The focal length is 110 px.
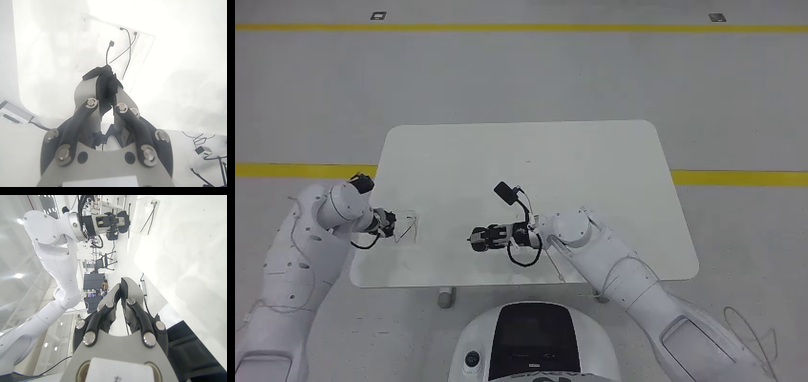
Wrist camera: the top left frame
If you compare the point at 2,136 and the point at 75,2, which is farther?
the point at 2,136

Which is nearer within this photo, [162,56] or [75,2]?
[75,2]

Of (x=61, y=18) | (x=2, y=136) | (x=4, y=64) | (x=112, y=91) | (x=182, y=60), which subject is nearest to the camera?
(x=112, y=91)

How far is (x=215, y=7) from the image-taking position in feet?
0.535

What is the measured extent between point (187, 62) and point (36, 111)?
12.44 inches

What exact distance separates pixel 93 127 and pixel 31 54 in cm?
15.5

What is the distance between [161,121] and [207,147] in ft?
8.351

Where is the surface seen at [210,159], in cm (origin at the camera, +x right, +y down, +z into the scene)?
(189.9, 126.4, 248.7)

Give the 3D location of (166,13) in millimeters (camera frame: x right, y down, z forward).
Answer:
(80, -122, 156)

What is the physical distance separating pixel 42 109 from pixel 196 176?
12.787ft

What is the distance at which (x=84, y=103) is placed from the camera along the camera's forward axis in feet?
0.311

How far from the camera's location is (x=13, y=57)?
74.4 cm

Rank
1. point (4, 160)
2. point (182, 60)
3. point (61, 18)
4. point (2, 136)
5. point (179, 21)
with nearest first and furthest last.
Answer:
point (61, 18)
point (179, 21)
point (182, 60)
point (2, 136)
point (4, 160)

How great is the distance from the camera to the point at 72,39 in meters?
0.155

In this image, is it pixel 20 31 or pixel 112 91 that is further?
pixel 20 31

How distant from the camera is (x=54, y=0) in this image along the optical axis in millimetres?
123

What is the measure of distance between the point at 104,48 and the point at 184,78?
183mm

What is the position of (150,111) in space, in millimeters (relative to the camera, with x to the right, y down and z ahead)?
(90, 42, 286)

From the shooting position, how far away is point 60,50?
16.2 centimetres

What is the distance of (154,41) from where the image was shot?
0.589 feet

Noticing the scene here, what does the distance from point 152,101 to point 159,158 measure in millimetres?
209

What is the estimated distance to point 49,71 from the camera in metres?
0.178

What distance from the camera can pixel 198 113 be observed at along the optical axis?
1.049 ft
